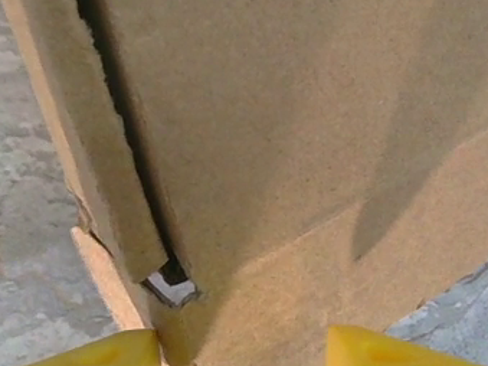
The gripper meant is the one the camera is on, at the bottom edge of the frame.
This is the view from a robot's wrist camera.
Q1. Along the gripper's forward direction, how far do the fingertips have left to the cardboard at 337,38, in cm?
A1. 1.8 cm.

